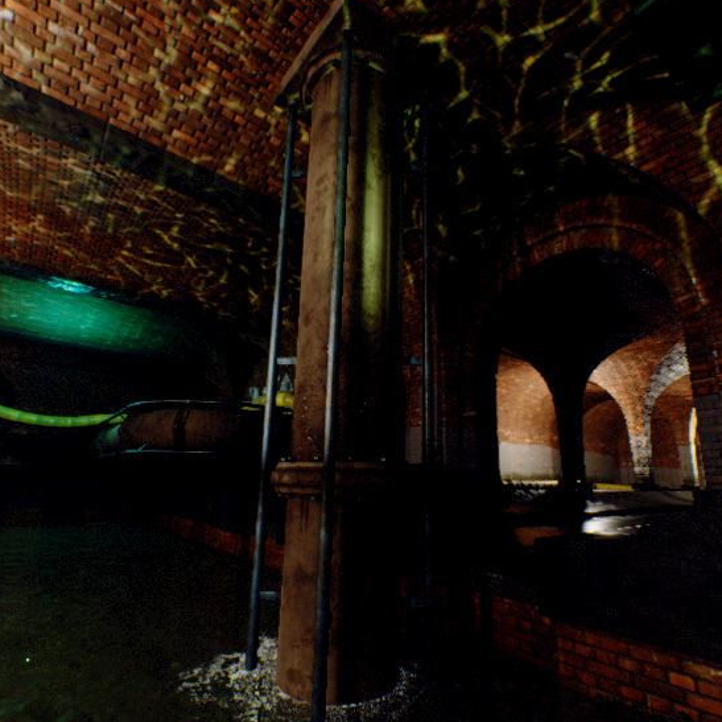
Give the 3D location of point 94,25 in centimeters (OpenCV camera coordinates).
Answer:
(-258, -323, 440)

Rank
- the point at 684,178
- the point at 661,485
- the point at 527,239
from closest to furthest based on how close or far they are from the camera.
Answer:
the point at 684,178, the point at 527,239, the point at 661,485

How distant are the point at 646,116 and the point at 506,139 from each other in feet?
5.02

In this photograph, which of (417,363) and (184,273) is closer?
(417,363)

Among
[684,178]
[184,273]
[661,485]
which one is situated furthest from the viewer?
[661,485]

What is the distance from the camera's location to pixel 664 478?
21.7 m

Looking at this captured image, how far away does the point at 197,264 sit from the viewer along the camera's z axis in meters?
9.12

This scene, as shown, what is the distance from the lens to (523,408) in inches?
711

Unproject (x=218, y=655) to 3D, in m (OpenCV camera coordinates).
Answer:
(-2.97, 6.17, 8.56)

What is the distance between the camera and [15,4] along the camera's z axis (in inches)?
166

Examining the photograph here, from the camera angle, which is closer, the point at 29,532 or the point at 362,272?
the point at 362,272

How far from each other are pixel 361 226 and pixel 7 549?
15929 millimetres

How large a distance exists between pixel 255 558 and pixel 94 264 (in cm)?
777

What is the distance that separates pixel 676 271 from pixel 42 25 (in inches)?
293

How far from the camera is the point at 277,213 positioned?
653cm

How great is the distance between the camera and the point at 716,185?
4.71m

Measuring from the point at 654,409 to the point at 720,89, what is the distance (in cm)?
2236

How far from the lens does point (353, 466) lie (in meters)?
3.28

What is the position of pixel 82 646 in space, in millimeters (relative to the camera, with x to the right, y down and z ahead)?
(-8630, 8891, 12889)

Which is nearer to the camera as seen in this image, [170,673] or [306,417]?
[306,417]

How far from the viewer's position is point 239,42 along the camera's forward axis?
4585 millimetres

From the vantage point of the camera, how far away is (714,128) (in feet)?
14.9

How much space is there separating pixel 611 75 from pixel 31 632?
19.0 meters
